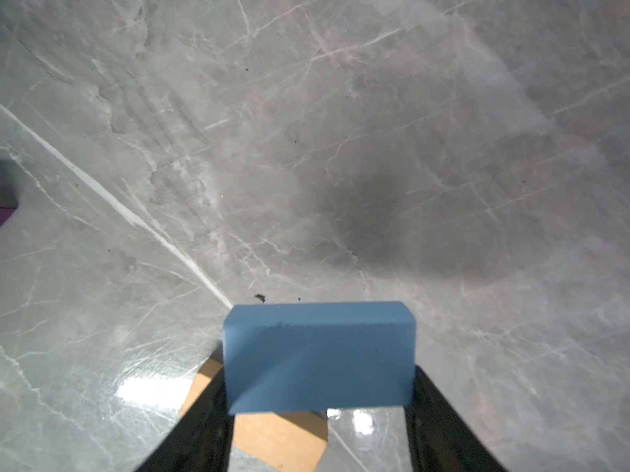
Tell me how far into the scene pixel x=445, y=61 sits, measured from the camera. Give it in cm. about 14.3 centimeters
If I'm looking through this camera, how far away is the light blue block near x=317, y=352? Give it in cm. about 8.1 centimeters
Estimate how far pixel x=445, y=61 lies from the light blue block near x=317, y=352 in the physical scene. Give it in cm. about 15.1 centimeters
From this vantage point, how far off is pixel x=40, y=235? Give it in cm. about 14.1 centimeters
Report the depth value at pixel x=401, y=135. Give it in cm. about 14.4 centimeters
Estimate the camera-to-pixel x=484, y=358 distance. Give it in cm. about 15.2 centimeters
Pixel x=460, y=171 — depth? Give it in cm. about 14.6 centimeters
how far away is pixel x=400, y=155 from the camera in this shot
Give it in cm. about 14.5 centimeters
